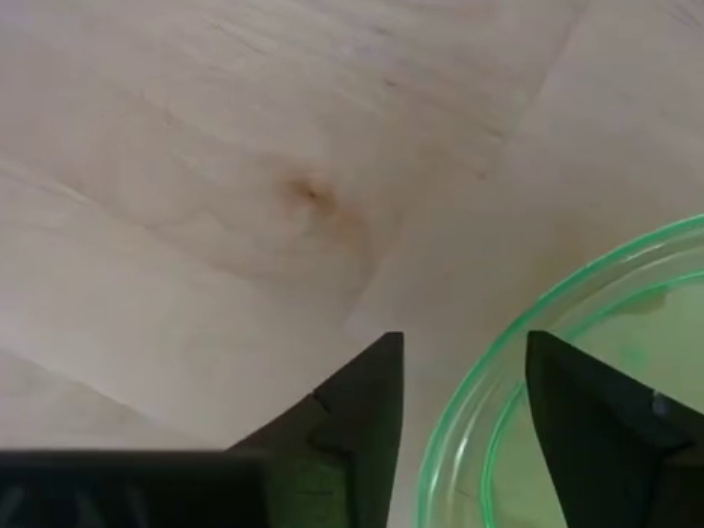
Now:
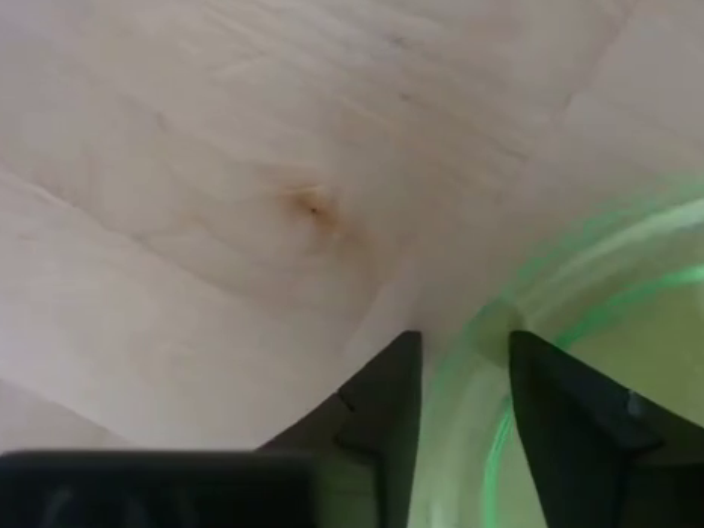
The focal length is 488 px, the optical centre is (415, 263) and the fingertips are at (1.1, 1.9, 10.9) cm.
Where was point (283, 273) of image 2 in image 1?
[286, 255]
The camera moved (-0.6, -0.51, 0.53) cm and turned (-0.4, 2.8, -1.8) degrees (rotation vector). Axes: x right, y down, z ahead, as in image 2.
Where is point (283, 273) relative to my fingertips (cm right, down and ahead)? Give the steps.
Match in image 1: (286, 255)
Lens distortion: small
With the camera's turn undone = (286, 255) rotated by (0.4, -2.8, 1.8) degrees = (260, 247)
Shift in y = 247 - 273 = -26 px
Pixels from centre = 247 - 263 = -16 px
Depth = (focal length * move down - pixels from centre * move ahead) / shift = (488 * (-0.51) - (-16) * 0.53) / (-26) = (-248.88 - (-8.48)) / (-26) = -240.4 / (-26) = 9.2 cm
Right of the camera = (x - centre x) * depth / focal length = (283 - 415) * 9.2 / 488 = -2.5 cm
Down from the camera = (y - centre y) * depth / focal length = (273 - 263) * 9.2 / 488 = 0.2 cm
Offset = (right, down, depth) - fingertips = (-2.5, 0.2, 9.2) - (1.1, 1.9, 10.9) = (-3.6, -1.7, -1.7) cm
Would closing now pinch that exact spot? no
